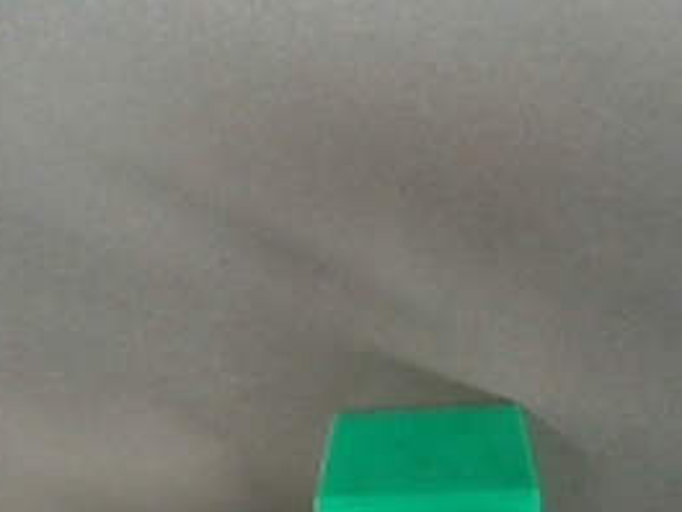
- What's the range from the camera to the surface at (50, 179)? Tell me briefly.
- In this image, the depth of the surface at (50, 179) is roughly 0.182 metres.
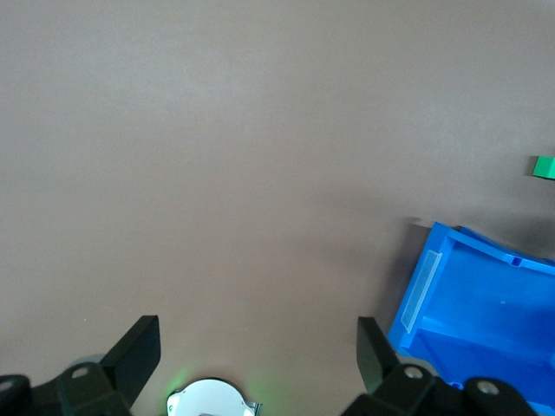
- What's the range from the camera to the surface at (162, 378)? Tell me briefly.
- In this image, the depth of the surface at (162, 378) is roughly 0.717 metres.
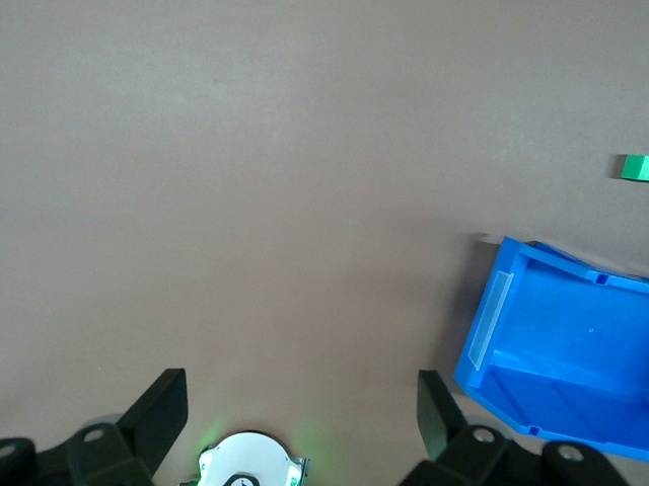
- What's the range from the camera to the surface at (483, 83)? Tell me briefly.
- In this image, the depth of the surface at (483, 83) is roughly 0.556 metres.
